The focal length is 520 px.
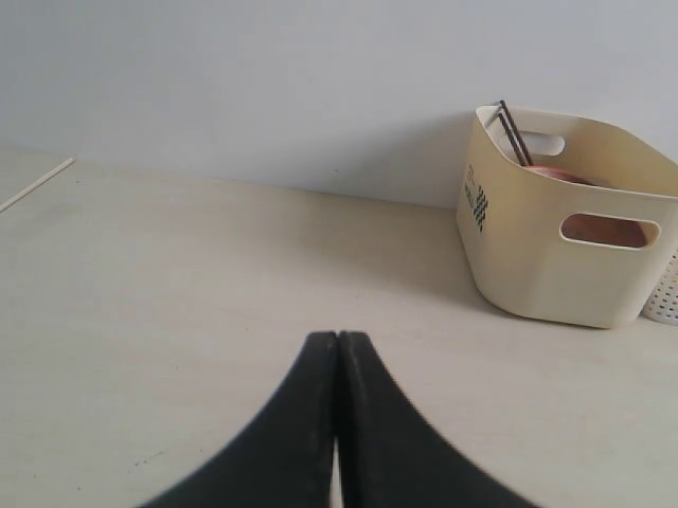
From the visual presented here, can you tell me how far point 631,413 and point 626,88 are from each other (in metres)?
0.384

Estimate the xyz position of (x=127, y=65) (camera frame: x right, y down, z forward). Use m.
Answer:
(-0.251, -0.198, 0.630)

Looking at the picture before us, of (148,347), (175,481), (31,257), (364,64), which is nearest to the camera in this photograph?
(175,481)

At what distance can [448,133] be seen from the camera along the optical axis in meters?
0.647

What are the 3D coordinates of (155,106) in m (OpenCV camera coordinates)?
(-0.227, -0.155, 0.654)

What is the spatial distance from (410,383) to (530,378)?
10.1 centimetres

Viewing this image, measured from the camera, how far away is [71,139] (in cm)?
68.3

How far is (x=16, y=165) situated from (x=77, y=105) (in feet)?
0.350

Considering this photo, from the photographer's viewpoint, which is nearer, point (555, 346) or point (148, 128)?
point (555, 346)

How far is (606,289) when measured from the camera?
1.524 feet

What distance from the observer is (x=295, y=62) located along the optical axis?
0.616 metres

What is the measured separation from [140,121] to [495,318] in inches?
19.17

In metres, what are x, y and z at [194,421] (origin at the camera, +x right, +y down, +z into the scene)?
(-0.094, 0.126, 0.344)

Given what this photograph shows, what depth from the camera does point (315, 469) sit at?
6.6cm

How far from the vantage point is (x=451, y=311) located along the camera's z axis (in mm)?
488

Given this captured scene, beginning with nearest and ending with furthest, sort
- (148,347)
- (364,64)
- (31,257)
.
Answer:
1. (148,347)
2. (31,257)
3. (364,64)

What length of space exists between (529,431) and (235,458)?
1.165 ft

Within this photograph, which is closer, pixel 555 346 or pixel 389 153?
pixel 555 346

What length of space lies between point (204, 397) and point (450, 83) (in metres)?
0.445

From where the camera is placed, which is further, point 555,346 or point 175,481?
point 555,346

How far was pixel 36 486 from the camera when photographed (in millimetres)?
293

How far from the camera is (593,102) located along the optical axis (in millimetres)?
619

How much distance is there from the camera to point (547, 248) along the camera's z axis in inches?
17.62
